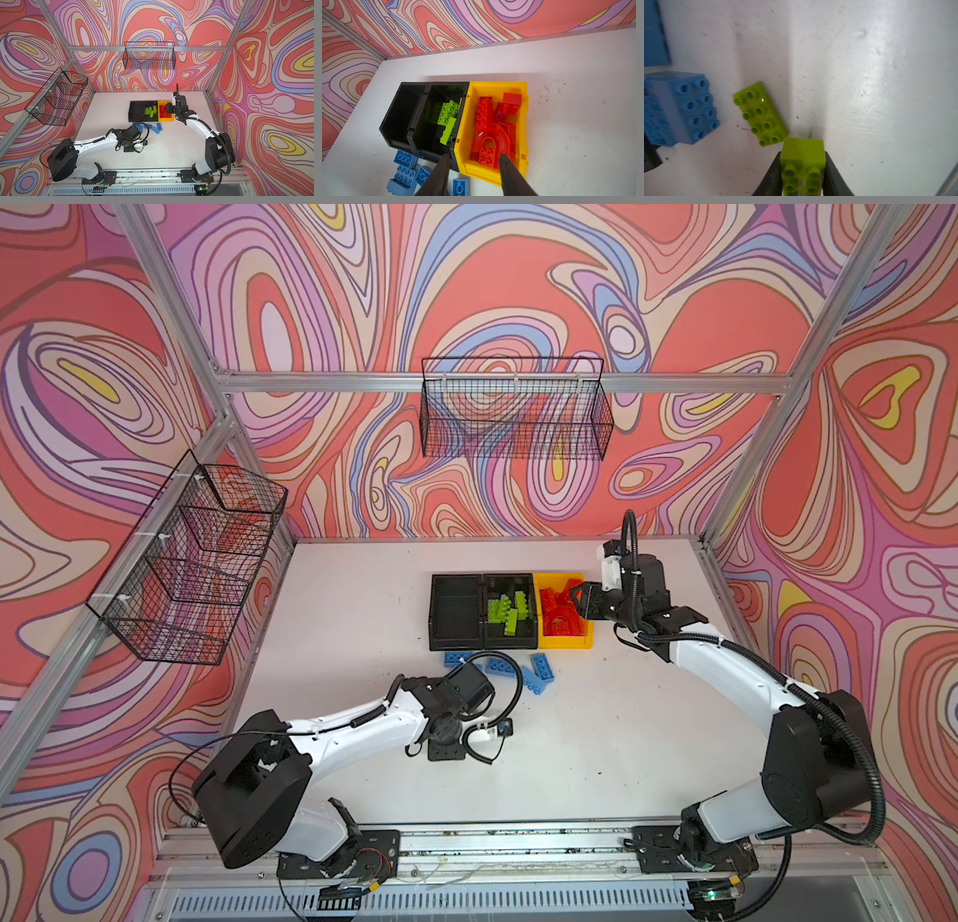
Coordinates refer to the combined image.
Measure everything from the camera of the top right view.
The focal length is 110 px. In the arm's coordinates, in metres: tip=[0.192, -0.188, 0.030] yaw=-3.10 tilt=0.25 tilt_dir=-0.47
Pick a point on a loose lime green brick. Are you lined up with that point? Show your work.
Loose lime green brick: at (760, 113)
Spot straight below the gripper: (801, 159)
Gap right in the image ≈ -0.044 m
Gap up in the image ≈ 0.028 m
Image right, in the arm's axes = (cos(yaw), sin(yaw)) = (cos(-3.10), sin(-3.10)) = (-0.999, -0.042)
Image up, in the arm's axes = (-sin(yaw), cos(yaw)) = (0.042, -0.999)
Move = gap right × image right + gap up × image up = -0.044 × (-0.999, -0.042) + 0.028 × (0.042, -0.999) = (0.045, -0.026) m
Goal = tip + move = (0.192, -0.188) + (0.045, -0.026) = (0.237, -0.214) m
Distance to move = √(0.045² + (-0.026)²) = 0.052 m
Lined up (within 0.02 m)? 0.052 ≥ 0.02, so no
